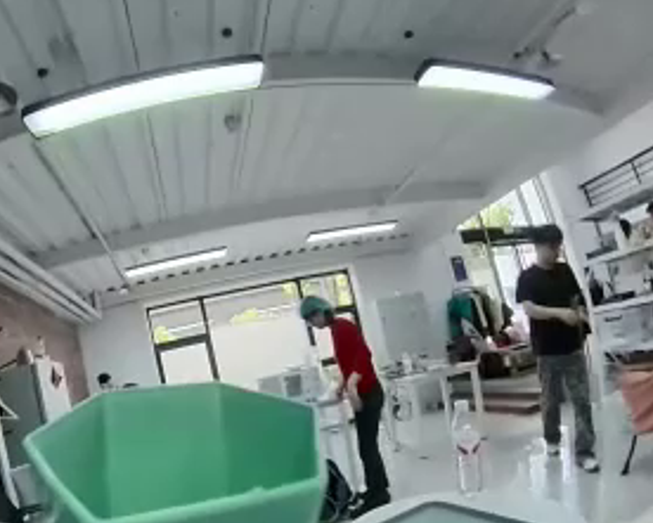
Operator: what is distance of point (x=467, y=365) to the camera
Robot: 3.52 m.
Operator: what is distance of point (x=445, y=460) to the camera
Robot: 3.00 m.
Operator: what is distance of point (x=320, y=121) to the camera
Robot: 3.11 m.
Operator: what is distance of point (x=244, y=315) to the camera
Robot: 4.97 m.
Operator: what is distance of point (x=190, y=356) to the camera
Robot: 4.49 m.
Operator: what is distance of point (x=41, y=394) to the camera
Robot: 1.75 m.
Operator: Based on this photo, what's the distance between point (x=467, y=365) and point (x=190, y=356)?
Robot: 3.32 m.
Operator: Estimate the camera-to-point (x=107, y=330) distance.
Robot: 4.23 m.
